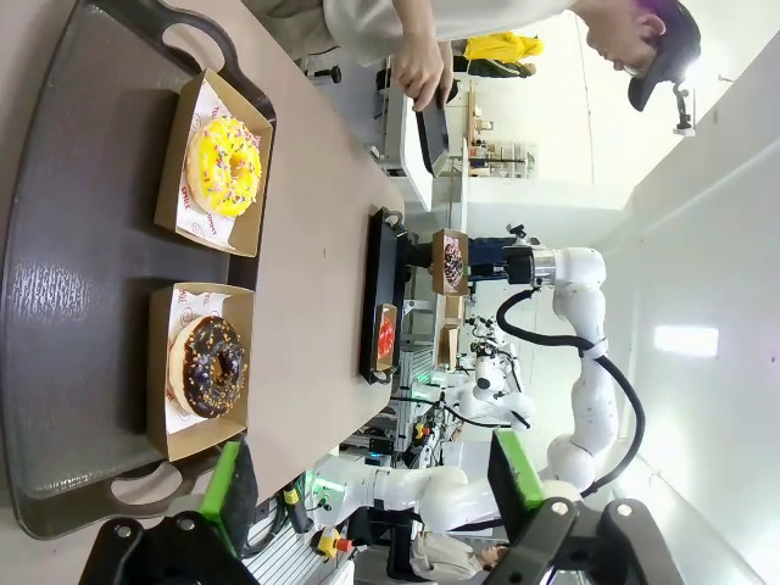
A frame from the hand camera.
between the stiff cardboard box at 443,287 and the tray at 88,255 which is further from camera The stiff cardboard box, I'd say.
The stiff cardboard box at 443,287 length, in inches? Around 6 inches, longest side.
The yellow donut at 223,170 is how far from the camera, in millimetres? 360 millimetres or so.
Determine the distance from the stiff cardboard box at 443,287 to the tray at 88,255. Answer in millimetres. Looks like 766 millimetres.
